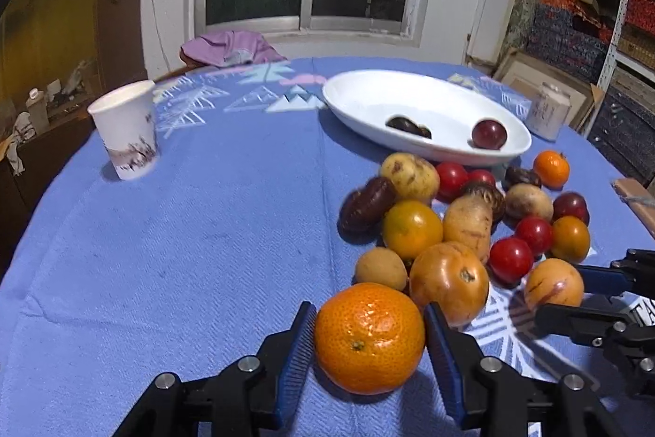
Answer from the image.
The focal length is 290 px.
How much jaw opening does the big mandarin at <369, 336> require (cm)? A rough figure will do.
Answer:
4
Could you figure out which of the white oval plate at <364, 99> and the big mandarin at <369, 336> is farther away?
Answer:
white oval plate
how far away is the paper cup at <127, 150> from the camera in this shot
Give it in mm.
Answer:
188
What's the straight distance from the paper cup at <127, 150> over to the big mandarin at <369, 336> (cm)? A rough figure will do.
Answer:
27
